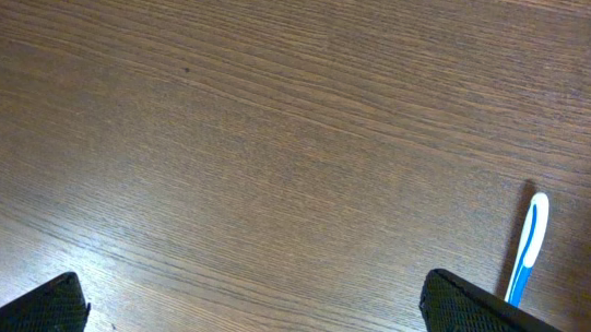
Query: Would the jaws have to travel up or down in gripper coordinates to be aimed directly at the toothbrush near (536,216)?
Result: down
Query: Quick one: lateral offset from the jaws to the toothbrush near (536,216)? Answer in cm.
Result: right by 18.4 centimeters
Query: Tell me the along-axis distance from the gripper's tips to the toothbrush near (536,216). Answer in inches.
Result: 4.8 inches
